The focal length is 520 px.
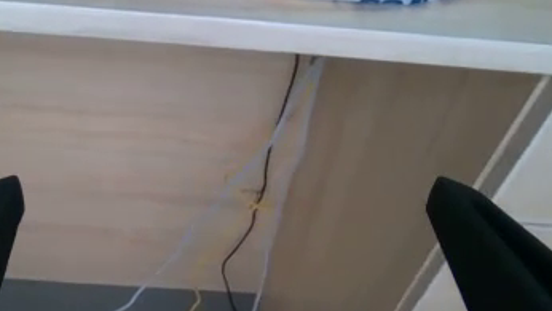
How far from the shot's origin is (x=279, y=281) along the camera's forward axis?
109.0 centimetres

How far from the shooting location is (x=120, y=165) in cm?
101.5

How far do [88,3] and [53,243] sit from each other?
978mm

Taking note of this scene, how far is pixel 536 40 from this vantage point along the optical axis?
0.344 metres

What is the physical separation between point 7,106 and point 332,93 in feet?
1.816

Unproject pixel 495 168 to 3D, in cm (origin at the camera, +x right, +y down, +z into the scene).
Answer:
(16.0, 1.1, 43.2)

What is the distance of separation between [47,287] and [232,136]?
62.1 centimetres

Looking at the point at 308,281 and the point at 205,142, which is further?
the point at 205,142

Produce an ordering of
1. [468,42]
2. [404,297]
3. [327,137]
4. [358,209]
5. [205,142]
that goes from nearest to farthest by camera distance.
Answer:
[468,42]
[404,297]
[358,209]
[327,137]
[205,142]

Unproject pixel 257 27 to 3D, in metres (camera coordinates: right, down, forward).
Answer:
(-0.011, -0.069, 0.306)

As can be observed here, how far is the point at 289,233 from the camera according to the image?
3.419 ft

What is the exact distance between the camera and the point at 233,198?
1.088 m

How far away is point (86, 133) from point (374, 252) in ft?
1.900

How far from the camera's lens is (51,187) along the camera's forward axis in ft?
3.399

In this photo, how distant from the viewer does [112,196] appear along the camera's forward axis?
1.068 meters

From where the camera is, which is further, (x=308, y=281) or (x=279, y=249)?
(x=279, y=249)

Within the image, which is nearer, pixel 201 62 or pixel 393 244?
pixel 393 244

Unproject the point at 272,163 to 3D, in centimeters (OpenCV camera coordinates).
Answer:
(-0.9, 1.7, 103.3)

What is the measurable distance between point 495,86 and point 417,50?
144 mm

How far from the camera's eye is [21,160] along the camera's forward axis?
0.982m

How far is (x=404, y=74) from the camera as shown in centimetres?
60.8

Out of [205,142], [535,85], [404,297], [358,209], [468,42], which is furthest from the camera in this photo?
[205,142]

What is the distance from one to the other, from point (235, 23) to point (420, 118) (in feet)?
0.989
